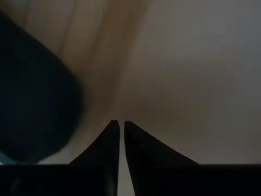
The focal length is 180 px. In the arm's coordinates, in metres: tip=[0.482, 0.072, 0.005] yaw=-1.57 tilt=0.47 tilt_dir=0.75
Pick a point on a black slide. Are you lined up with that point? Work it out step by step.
Black slide: at (0, 86)
Spot straight below the gripper: (123, 129)
Error right in the image ≈ -0.094 m
Error up in the image ≈ 0.029 m
Image right, in the arm's axes = (cos(yaw), sin(yaw)) = (cos(-1.57), sin(-1.57)) = (0.001, -1.000)
Image up, in the arm's axes = (-sin(yaw), cos(yaw)) = (1.000, 0.001)
Move = error right × image right + error up × image up = -0.094 × (0.001, -1.000) + 0.029 × (1.000, 0.001) = (0.029, 0.094) m
New position = tip + move = (0.482, 0.072) + (0.029, 0.094) = (0.511, 0.166) m
Length of the move = √(0.029² + 0.094²) = 0.098 m
Lined up (within 0.02 m)? 0.098 ≥ 0.02, so no
